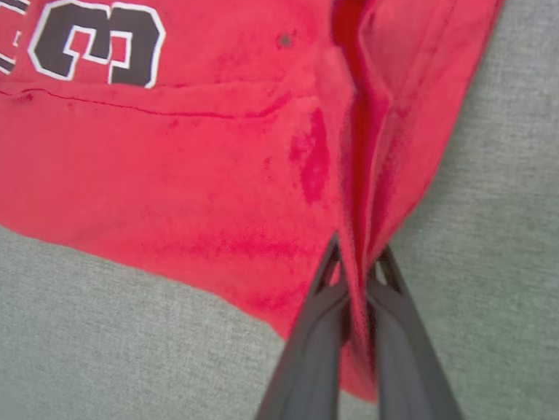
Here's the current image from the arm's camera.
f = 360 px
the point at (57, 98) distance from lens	197 millimeters.
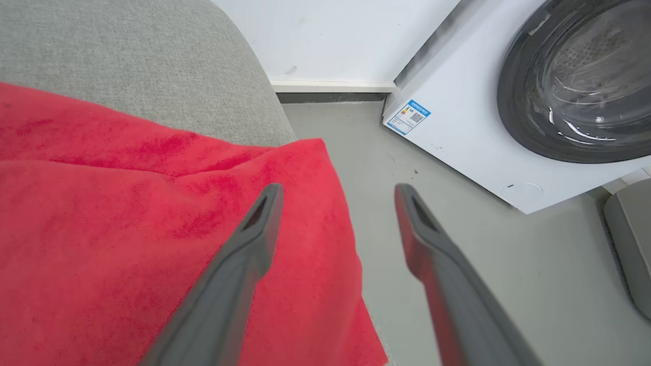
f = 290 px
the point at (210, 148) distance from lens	171 millimeters.
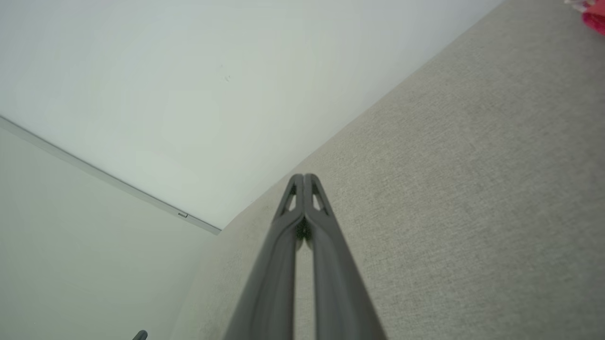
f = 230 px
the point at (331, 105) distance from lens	619 millimeters.
